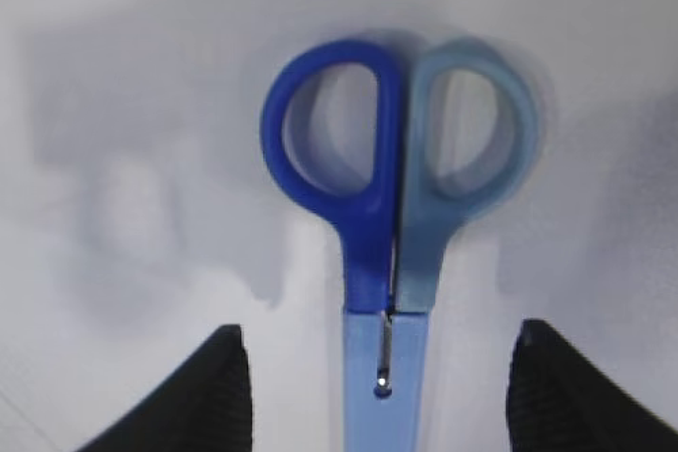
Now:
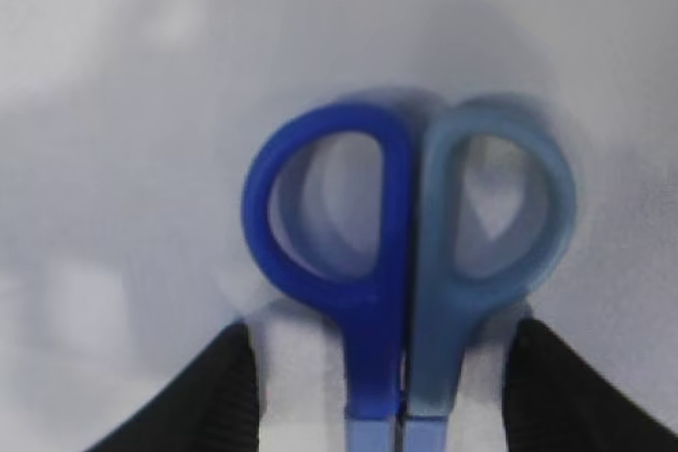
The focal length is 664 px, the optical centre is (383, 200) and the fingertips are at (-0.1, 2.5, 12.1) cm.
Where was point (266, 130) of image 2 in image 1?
[281, 63]
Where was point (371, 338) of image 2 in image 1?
[366, 243]
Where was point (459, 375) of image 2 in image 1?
[439, 277]
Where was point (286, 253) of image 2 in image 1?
[297, 171]
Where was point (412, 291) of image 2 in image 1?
[401, 204]
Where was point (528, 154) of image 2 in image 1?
[499, 89]
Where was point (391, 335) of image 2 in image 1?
[383, 240]
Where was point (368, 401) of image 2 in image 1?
[362, 297]
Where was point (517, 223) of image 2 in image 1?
[489, 148]
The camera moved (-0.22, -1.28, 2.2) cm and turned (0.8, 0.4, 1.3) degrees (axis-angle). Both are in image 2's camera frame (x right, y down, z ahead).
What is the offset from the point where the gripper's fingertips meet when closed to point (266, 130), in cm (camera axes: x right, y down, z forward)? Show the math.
Match in image 1: (281, 63)
Lens distortion: small
Without the rotation = (281, 63) rotated by (-0.8, -0.4, -1.3) degrees = (274, 75)
Disparity in y = 75 - 130 = -55 px
Pixels from centre = 75 - 200 = -125 px
Depth = (focal length · move down - pixels from centre · move ahead) / disparity = (664 · (-1.28) - (-125) · 2.2) / (-55) = (-849.92 - (-275)) / (-55) = -574.92 / (-55) = 10.5 cm
Right of the camera = (x - centre x) · depth / focal length = (266 - 383) · 10.5 / 664 = -1.9 cm
Down from the camera = (y - centre y) · depth / focal length = (130 - 200) · 10.5 / 664 = -1.1 cm
From the fingertips = (right, down, depth) - fingertips = (-1.9, -1.1, 10.5) - (-0.1, 2.5, 12.1) = (-1.8, -3.6, -1.6) cm
Between the fingers? no
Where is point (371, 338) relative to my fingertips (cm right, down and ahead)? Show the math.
Match in image 1: (366, 243)
Lens distortion: small
Without the rotation = (366, 243) rotated by (-0.8, -0.4, -1.3) degrees = (362, 253)
Disparity in y = 253 - 338 = -85 px
Pixels from centre = 253 - 200 = 53 px
Depth = (focal length · move down - pixels from centre · move ahead) / disparity = (664 · (-1.28) - 53 · 2.2) / (-85) = (-849.92 - 116.6) / (-85) = -966.52 / (-85) = 11.4 cm
Right of the camera = (x - centre x) · depth / focal length = (371 - 383) · 11.4 / 664 = -0.2 cm
Down from the camera = (y - centre y) · depth / focal length = (338 - 200) · 11.4 / 664 = 2.4 cm
From the fingertips = (right, down, depth) - fingertips = (-0.2, 2.4, 11.4) - (-0.1, 2.5, 12.1) = (-0.1, -0.1, -0.7) cm
Between the fingers? yes
